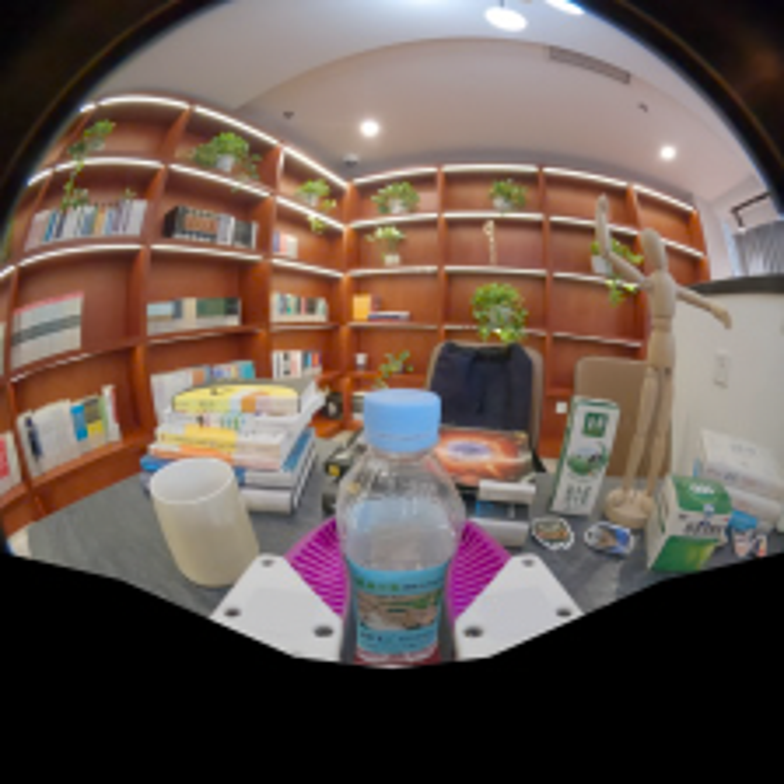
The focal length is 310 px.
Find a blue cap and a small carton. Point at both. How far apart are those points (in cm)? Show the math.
Blue cap: at (397, 421), depth ≈ 10.5 cm
Small carton: at (593, 425), depth ≈ 26.2 cm
Offset in the image plane ≈ 20.3 cm
Depth offset = 26.2 − 10.5 = 15.7 cm
Distance = √(offset in the image plane² + depth offset²) = √(20.3² + 15.7²) = 25.7 cm
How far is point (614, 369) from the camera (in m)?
0.73
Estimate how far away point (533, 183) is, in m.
1.75
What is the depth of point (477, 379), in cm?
88.4
